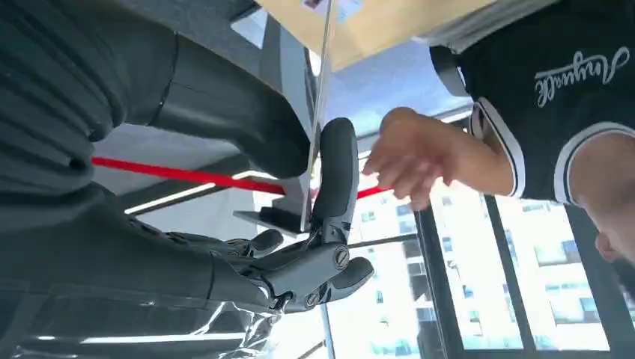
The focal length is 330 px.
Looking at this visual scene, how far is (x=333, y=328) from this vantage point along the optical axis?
145.07 inches

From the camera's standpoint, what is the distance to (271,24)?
1.42 metres

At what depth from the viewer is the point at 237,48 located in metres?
1.72

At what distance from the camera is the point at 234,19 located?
148.6 cm

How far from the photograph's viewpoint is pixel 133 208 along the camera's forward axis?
3.78m

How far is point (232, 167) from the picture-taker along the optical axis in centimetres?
346.1

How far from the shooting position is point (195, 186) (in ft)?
11.68

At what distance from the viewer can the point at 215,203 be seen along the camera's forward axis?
3.42 m

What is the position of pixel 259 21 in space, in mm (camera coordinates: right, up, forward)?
(-267, 735, 1473)

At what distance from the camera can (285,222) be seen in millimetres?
1157
